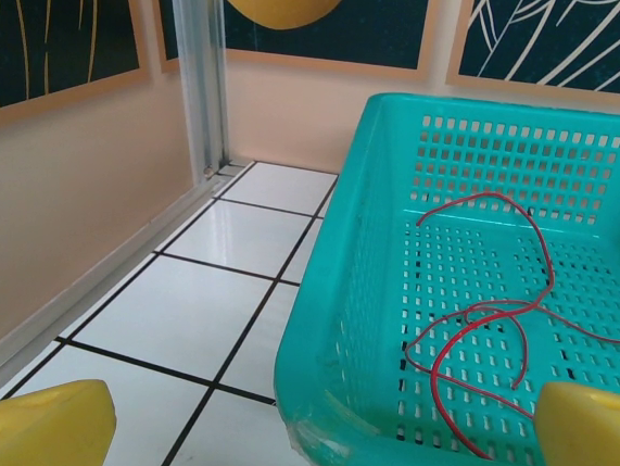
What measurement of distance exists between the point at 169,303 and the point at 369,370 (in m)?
0.148

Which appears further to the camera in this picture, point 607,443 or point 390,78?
point 390,78

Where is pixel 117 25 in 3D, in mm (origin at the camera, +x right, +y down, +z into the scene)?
(-167, -180, 379)

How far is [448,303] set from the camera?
0.972 feet

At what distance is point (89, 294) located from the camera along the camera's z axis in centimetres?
31.7

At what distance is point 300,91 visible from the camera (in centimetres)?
48.9

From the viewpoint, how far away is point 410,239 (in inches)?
14.28

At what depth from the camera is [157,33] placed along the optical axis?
0.428 meters

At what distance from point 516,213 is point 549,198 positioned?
0.030m

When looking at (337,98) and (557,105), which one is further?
(337,98)

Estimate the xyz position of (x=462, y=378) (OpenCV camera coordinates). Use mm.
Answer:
(87, 83, 240)

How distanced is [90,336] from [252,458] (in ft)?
0.436

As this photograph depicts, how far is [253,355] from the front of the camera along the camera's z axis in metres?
0.256

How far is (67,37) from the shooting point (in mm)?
332

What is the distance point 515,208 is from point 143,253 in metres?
0.321

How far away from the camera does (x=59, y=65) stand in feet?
1.077

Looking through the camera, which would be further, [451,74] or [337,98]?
[337,98]

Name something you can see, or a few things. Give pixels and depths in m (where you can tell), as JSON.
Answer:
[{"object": "teal basket", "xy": [342, 342], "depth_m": 0.153}, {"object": "reddish cable", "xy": [494, 196]}]
